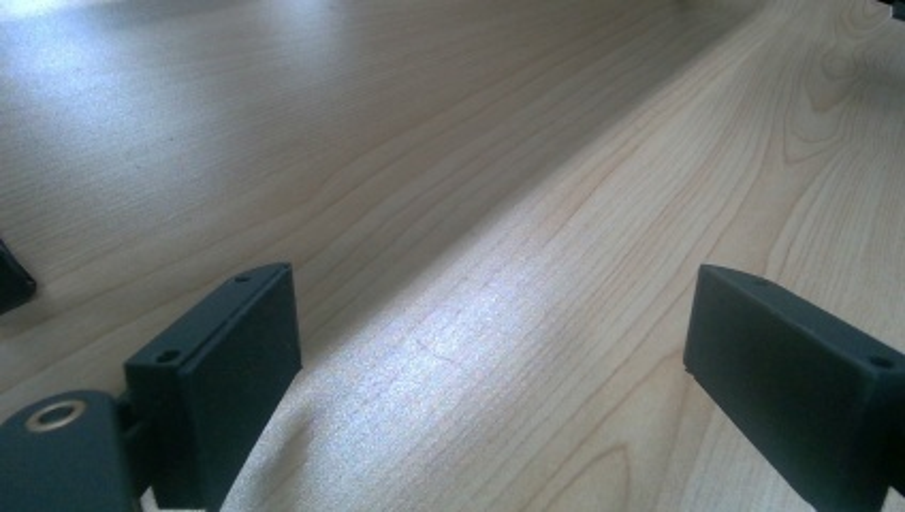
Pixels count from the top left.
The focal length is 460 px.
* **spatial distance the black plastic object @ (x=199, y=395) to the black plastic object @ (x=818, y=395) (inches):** 3.6
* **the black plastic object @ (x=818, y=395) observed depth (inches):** 2.6
